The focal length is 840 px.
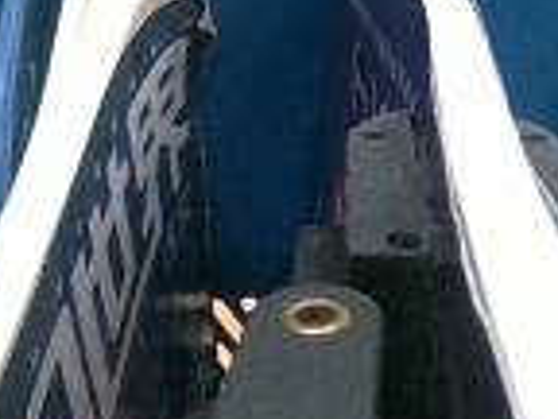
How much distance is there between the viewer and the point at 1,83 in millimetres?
111

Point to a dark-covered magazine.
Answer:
[517,269]

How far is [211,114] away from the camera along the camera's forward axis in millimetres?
225

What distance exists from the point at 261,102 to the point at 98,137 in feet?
0.303

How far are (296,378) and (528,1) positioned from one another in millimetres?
183

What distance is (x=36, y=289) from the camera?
0.098 metres

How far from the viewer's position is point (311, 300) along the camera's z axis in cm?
7.4

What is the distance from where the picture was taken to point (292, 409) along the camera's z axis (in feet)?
0.206

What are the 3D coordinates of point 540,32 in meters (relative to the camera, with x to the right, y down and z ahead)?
(0.074, -0.050, 0.228)

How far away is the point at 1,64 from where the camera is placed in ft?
0.388

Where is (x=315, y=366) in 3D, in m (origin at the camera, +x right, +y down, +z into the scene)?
(0.003, 0.012, 0.067)

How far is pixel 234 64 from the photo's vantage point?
216 millimetres

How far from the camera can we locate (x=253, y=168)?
0.240 meters
